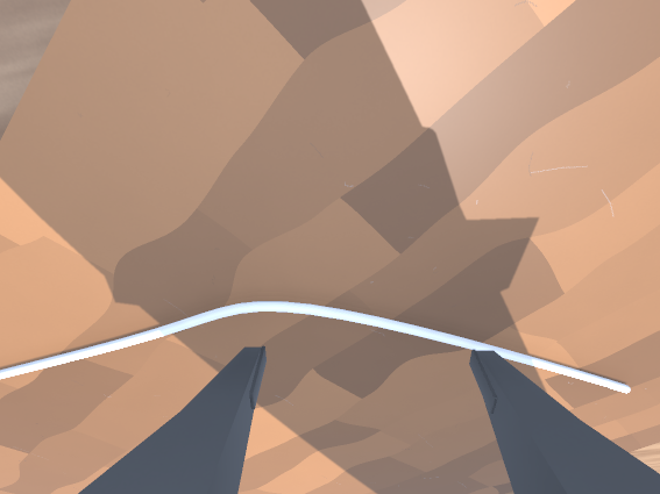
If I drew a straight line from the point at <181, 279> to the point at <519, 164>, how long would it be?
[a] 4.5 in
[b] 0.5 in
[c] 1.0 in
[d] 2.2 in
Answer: a
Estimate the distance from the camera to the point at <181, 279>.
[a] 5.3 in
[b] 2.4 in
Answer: a
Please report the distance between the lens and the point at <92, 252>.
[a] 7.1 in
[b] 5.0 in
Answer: b
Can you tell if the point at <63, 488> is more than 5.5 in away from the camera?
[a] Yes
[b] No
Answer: a
